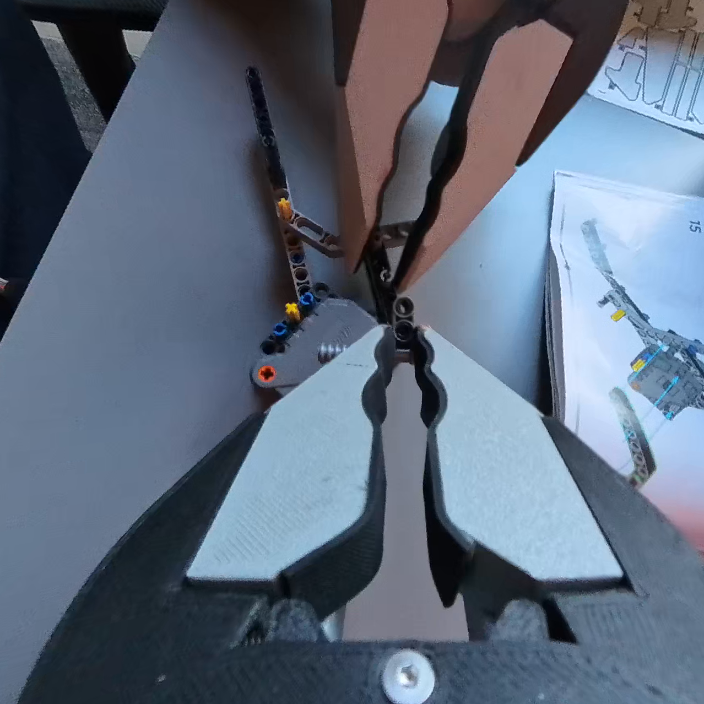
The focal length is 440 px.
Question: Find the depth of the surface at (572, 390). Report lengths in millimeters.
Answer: 167mm

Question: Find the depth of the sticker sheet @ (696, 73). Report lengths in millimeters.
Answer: 257mm

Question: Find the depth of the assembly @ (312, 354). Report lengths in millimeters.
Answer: 175mm

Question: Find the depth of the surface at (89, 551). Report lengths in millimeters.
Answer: 186mm

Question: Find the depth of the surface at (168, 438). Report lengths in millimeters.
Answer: 199mm

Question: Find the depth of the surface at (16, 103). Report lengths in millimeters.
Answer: 277mm

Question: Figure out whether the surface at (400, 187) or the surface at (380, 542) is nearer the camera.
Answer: the surface at (380, 542)

